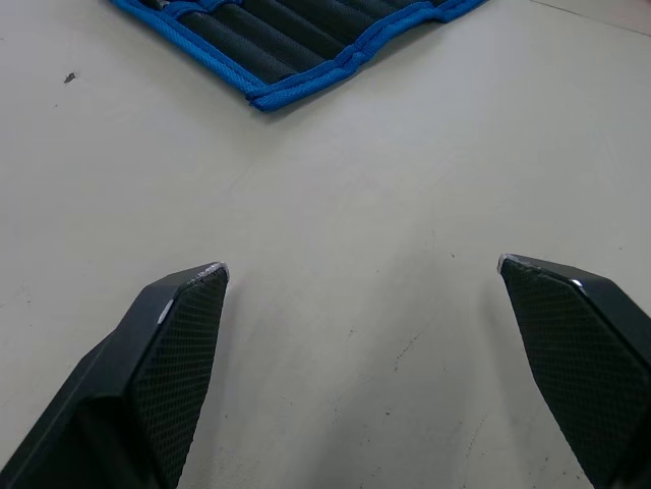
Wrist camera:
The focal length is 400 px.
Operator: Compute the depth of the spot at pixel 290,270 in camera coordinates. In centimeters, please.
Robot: About 11.9 centimeters
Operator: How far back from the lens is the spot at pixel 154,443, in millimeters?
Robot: About 61 millimeters
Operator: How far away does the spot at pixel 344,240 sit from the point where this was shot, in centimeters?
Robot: About 12.6 centimeters
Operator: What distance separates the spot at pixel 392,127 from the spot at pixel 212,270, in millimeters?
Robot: About 100 millimeters
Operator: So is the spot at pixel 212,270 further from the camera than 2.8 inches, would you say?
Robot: Yes
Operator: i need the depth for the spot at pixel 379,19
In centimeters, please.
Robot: About 18.5 centimeters
